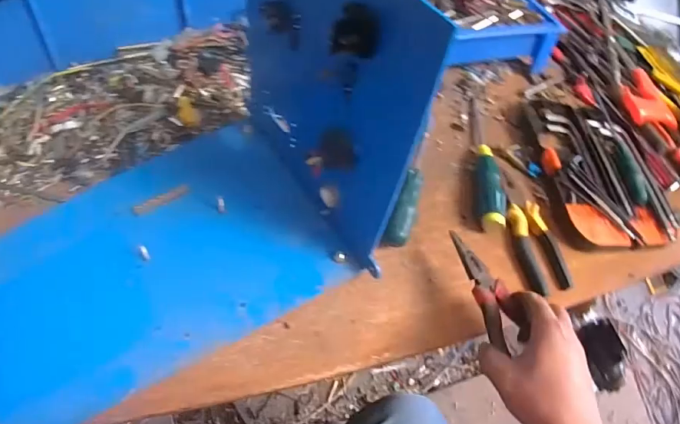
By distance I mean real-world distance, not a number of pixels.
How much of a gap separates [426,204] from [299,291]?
0.169 meters

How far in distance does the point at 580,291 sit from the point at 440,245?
0.166 m

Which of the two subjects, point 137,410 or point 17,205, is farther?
point 17,205

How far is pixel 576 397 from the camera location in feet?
0.941

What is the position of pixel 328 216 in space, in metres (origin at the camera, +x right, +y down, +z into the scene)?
(-0.011, 0.004, 0.442)

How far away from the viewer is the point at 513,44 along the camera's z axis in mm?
576

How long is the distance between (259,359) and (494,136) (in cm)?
37.7

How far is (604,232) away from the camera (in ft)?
1.568

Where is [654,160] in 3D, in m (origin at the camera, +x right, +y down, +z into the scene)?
(0.453, -0.092, 0.566)

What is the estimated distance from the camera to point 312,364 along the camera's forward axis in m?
0.390

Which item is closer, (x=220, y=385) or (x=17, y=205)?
(x=220, y=385)

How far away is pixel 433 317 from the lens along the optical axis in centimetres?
42.7

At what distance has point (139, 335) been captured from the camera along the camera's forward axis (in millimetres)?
368

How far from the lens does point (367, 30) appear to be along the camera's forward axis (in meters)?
0.264

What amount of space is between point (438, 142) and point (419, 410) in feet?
1.140

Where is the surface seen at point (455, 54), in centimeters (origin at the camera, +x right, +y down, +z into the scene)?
(15.2, -20.7, 57.6)

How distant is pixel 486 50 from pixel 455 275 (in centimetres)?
31.6

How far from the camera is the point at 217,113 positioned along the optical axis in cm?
51.7

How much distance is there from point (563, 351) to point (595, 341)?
3.140 ft

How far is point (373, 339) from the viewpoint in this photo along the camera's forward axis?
0.404 m
